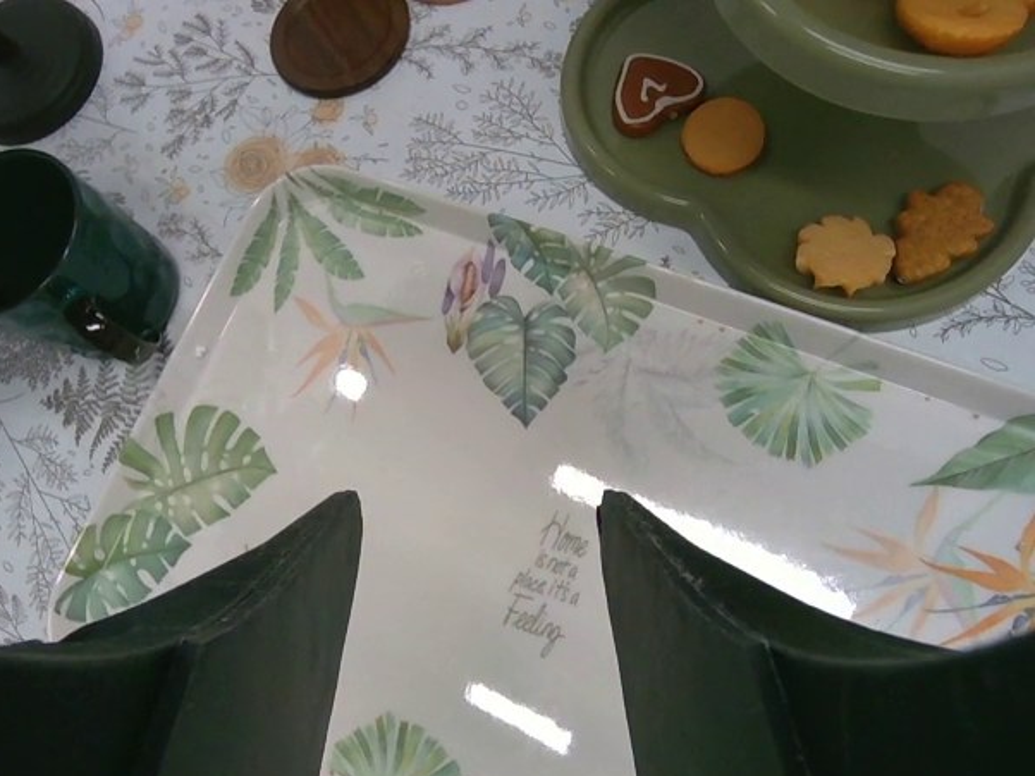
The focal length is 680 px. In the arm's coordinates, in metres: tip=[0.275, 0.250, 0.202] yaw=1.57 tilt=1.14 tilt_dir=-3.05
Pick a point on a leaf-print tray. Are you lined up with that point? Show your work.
Leaf-print tray: pixel (471, 369)
Where the gripper would land if it went straight down: (556, 558)
Gap right in the image: about -0.041 m
Gap up in the image: about 0.095 m
Image right, in the arm's axes = (cos(yaw), sin(yaw)) = (cos(1.57), sin(1.57)) = (0.001, 1.000)
Image up, in the arm's axes = (-sin(yaw), cos(yaw)) = (-1.000, 0.001)
Move = gap right * image right + gap up * image up = -0.041 * (0.001, 1.000) + 0.095 * (-1.000, 0.001) = (-0.095, -0.041) m
New position = tip + move = (0.275, 0.250) + (-0.095, -0.041) = (0.180, 0.209) m
Distance to move = sqrt((-0.095)^2 + (-0.041)^2) = 0.103 m
Lined up (within 0.02 m)? 0.103 >= 0.02, so no
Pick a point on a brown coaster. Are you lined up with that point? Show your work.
Brown coaster: pixel (334, 47)
Where the gripper would land if it went straight down: (556, 558)
Gap right in the image: about -0.127 m
Gap up in the image: about 0.307 m
Image right, in the arm's axes = (cos(yaw), sin(yaw)) = (cos(1.57), sin(1.57)) = (0.001, 1.000)
Image up, in the arm's axes = (-sin(yaw), cos(yaw)) = (-1.000, 0.001)
Move = gap right * image right + gap up * image up = -0.127 * (0.001, 1.000) + 0.307 * (-1.000, 0.001) = (-0.307, -0.127) m
New position = tip + move = (0.275, 0.250) + (-0.307, -0.127) = (-0.032, 0.123) m
Distance to move = sqrt((-0.307)^2 + (-0.127)^2) = 0.332 m
Lined up (within 0.02 m)? 0.332 >= 0.02, so no
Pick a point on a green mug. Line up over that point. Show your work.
Green mug: pixel (24, 231)
Where the gripper would land if it went straight down: (556, 558)
Gap right in the image: about -0.279 m
Gap up in the image: about 0.172 m
Image right, in the arm's axes = (cos(yaw), sin(yaw)) = (cos(1.57), sin(1.57)) = (0.001, 1.000)
Image up, in the arm's axes = (-sin(yaw), cos(yaw)) = (-1.000, 0.001)
Move = gap right * image right + gap up * image up = -0.279 * (0.001, 1.000) + 0.172 * (-1.000, 0.001) = (-0.172, -0.279) m
New position = tip + move = (0.275, 0.250) + (-0.172, -0.279) = (0.103, -0.029) m
Distance to move = sqrt((-0.172)^2 + (-0.279)^2) = 0.328 m
Lined up already (within 0.02 m)? 0.328 >= 0.02, so no
